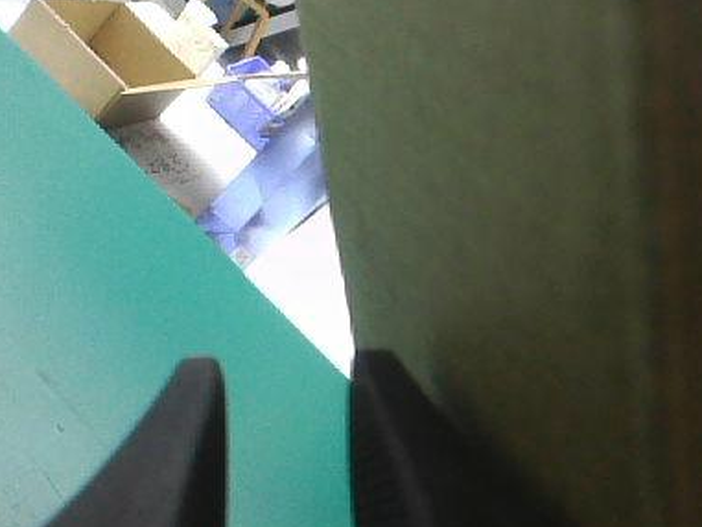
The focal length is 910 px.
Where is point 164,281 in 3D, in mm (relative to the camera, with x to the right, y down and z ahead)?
(-66, 6, 321)

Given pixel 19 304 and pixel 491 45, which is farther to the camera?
pixel 19 304

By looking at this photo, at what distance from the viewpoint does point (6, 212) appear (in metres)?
0.291

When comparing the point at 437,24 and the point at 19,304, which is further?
the point at 19,304

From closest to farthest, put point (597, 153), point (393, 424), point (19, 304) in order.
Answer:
point (597, 153) < point (393, 424) < point (19, 304)

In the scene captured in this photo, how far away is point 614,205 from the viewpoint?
65 millimetres

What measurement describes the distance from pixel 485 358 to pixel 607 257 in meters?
0.032

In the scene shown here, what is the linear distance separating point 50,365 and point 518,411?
0.638 feet

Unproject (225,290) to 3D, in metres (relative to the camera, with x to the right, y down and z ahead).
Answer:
(-0.047, 0.010, 0.342)

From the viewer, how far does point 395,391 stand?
0.105 meters

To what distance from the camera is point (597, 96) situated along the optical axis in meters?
0.063

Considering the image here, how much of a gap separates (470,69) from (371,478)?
45 mm

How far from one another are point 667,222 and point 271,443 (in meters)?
0.247

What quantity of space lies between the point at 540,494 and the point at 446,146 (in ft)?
0.117

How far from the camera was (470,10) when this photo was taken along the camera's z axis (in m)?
0.080

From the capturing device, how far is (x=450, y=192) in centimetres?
9.7

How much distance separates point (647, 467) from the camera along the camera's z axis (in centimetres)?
7.4

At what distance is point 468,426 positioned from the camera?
110 millimetres

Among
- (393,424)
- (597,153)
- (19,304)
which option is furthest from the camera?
(19,304)

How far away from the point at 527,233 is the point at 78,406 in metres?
0.202

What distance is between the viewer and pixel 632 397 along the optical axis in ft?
0.237

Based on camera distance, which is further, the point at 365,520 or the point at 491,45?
the point at 365,520

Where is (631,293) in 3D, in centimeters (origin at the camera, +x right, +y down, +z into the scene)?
(2.0, 0.2, 6.8)
